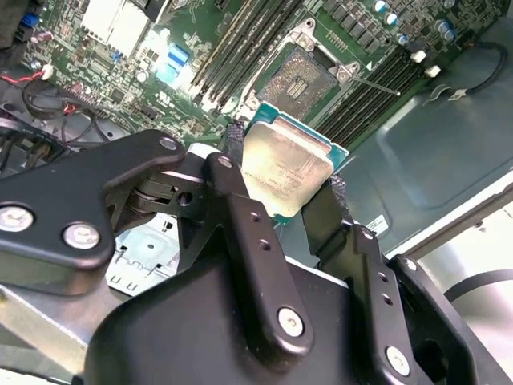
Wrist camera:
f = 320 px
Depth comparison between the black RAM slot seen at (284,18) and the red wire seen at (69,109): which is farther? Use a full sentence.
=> Comparing how far the black RAM slot seen at (284,18) and the red wire seen at (69,109) are from the camera, the farther is the red wire.
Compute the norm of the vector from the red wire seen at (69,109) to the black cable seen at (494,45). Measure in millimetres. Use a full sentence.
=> The red wire seen at (69,109) and the black cable seen at (494,45) are 372 millimeters apart.
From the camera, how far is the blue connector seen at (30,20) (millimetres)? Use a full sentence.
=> In this image, the depth of the blue connector seen at (30,20) is roughly 265 millimeters.
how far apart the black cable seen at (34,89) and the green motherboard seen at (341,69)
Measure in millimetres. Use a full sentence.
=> The straight-line distance between the black cable seen at (34,89) and the green motherboard seen at (341,69) is 288 millimeters.
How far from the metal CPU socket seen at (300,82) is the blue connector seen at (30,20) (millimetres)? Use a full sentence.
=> The direct distance between the blue connector seen at (30,20) and the metal CPU socket seen at (300,82) works out to 237 millimeters.
